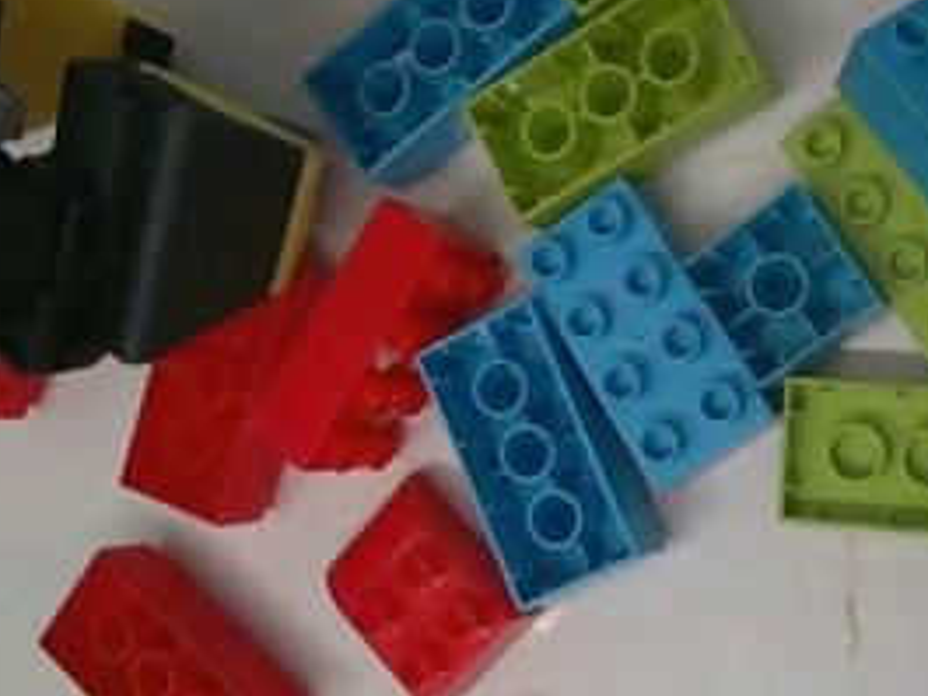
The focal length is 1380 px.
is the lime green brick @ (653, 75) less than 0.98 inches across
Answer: No.
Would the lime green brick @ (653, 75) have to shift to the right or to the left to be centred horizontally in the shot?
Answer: Left.
